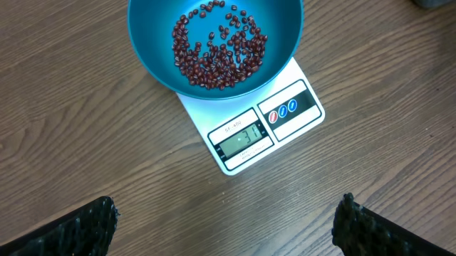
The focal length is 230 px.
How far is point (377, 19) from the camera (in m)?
0.323
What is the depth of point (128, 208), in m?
0.302
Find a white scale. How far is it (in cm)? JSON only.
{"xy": [249, 124], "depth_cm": 29.1}
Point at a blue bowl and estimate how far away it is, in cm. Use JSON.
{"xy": [154, 15], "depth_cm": 25.0}
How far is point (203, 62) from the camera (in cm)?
27.6
